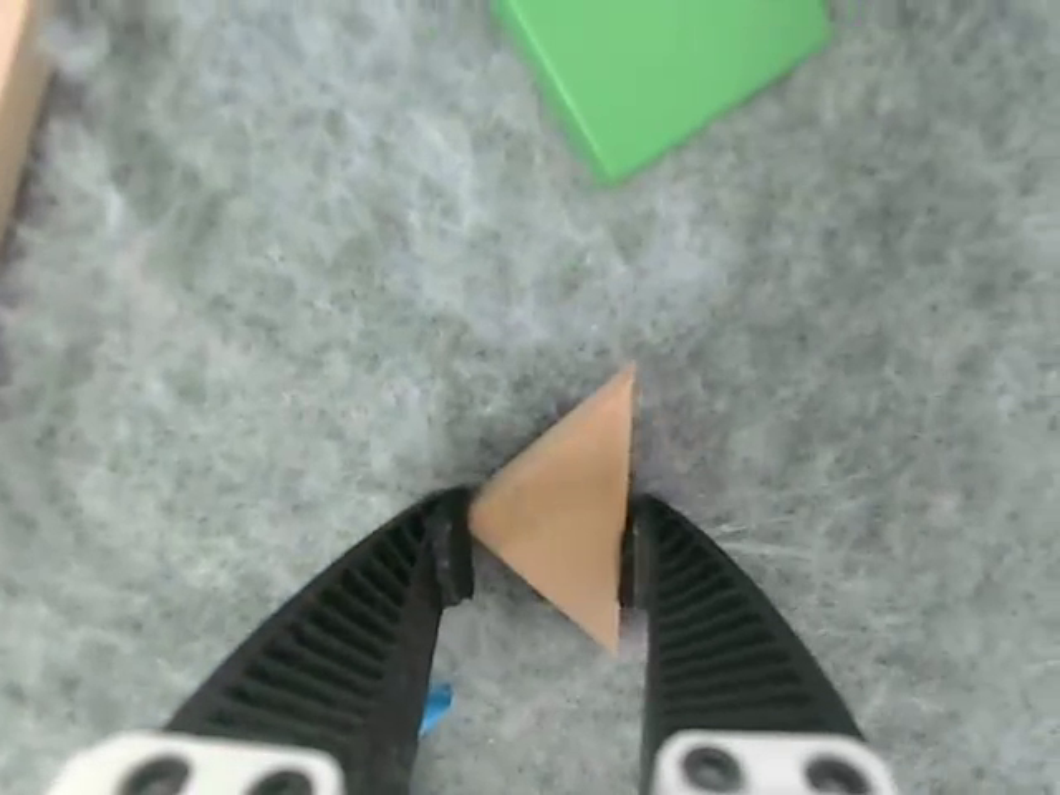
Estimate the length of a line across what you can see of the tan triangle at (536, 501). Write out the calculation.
Real span ≈ 2.3 cm
Opposite edges: (476, 497), (626, 508)
Apparent span = √((626 - 476)² + (508 - 497)²) = 150 px
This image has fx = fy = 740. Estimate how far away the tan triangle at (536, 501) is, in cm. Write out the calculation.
Distance = focal length × real span / apparent span = 740 × 2.3 / 150 = 11.3 cm
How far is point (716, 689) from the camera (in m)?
0.084
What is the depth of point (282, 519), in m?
0.113
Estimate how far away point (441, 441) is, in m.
0.113
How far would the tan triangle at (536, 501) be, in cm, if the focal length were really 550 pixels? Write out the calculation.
Distance = focal length × real span / apparent span = 550 × 2.3 / 150 = 8.4 cm
